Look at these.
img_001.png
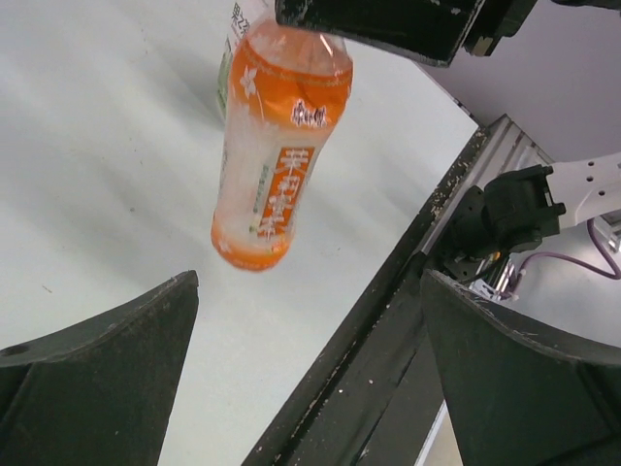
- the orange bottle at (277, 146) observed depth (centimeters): 20
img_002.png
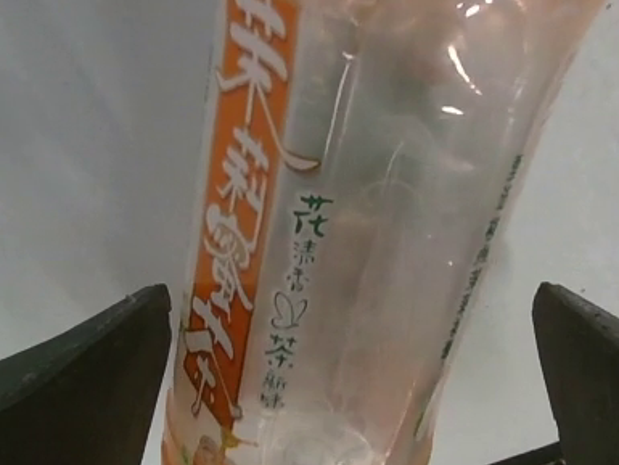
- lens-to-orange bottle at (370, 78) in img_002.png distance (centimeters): 9
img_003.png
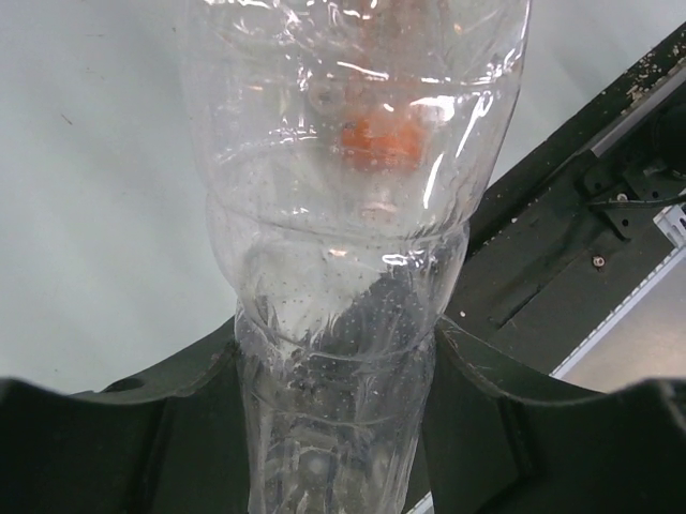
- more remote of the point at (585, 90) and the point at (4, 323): point at (585, 90)
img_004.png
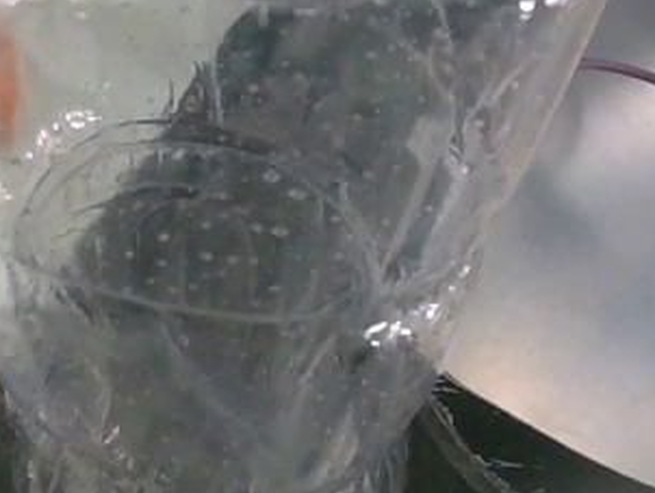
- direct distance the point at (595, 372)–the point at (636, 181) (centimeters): 15
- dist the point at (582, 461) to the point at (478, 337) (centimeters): 38
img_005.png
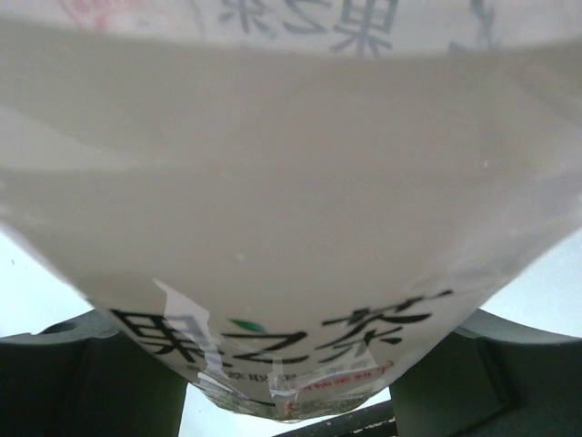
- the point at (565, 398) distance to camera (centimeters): 3
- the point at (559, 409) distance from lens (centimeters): 3
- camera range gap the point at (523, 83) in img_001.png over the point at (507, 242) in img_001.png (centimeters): 21
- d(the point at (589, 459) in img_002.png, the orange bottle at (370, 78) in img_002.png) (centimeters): 8
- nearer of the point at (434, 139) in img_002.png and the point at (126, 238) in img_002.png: point at (434, 139) in img_002.png
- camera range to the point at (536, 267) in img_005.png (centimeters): 27
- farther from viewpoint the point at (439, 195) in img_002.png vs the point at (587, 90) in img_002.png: point at (587, 90) in img_002.png
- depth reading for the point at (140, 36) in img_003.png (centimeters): 31
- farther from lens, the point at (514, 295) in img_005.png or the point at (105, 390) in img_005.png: point at (514, 295) in img_005.png
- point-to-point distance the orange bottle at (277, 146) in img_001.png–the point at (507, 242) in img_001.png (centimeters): 35
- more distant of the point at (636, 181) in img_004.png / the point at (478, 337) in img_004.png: point at (636, 181) in img_004.png
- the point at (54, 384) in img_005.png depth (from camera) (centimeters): 3
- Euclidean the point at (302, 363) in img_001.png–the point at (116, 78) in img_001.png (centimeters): 39
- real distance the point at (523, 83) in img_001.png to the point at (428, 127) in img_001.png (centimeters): 20
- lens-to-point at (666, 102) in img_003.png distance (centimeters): 38
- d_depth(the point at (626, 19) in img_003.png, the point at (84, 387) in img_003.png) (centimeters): 9
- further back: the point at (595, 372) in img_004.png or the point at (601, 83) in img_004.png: point at (601, 83) in img_004.png
